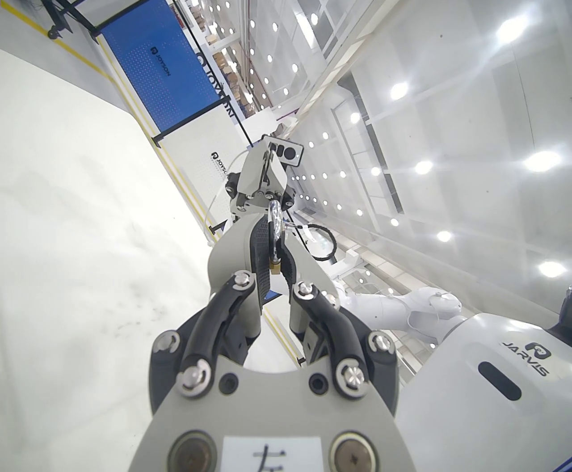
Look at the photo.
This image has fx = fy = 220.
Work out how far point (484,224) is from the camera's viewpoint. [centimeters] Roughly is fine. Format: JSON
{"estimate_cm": 357}
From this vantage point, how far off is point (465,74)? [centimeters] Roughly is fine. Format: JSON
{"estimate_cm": 276}
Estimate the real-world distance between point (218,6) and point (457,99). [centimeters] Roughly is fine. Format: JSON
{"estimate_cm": 637}
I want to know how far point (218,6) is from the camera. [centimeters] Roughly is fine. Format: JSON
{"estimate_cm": 528}
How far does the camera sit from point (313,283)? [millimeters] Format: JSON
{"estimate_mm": 99}
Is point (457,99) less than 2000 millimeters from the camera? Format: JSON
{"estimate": false}
